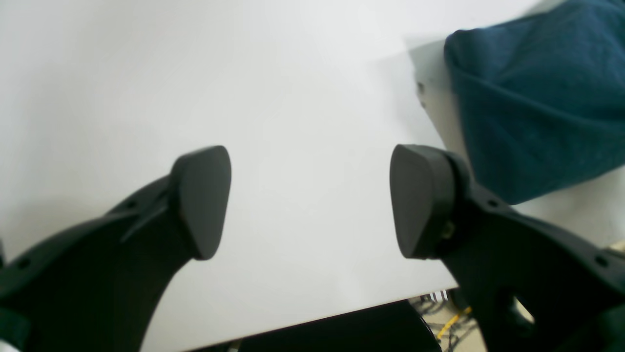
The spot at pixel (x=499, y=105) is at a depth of 23.0cm.
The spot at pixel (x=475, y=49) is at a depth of 23.3cm.
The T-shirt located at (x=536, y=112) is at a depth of 22.5cm.
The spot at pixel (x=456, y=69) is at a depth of 23.6cm.
